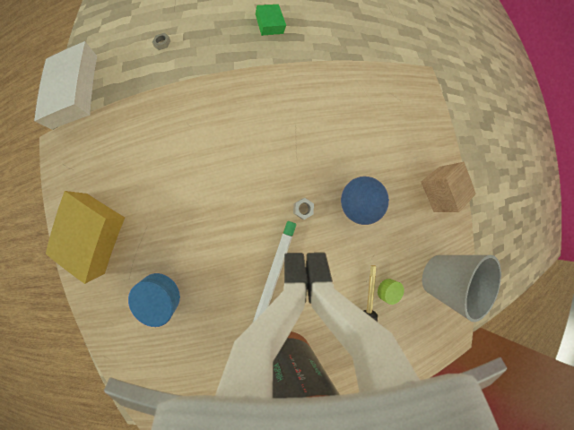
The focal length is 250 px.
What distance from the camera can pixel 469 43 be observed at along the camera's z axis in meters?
0.280

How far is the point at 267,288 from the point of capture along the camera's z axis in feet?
0.679

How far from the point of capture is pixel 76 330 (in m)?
0.686

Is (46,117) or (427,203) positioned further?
(427,203)

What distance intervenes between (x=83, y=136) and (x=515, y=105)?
2.232 feet

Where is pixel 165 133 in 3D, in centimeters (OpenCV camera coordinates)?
(-10.8, -7.2, 19.4)

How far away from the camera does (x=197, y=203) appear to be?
0.662ft

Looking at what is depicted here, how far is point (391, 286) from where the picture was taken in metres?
0.225

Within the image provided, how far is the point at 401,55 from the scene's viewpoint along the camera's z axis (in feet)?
0.802

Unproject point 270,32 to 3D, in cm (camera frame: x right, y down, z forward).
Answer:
(-1.7, -18.8, 20.7)

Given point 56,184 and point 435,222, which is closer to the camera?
point 56,184

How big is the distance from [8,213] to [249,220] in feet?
4.193

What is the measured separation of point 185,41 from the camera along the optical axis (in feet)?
0.635

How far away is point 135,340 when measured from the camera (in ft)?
0.621

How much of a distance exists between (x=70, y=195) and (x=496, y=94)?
0.599 m

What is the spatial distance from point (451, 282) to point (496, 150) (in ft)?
0.841
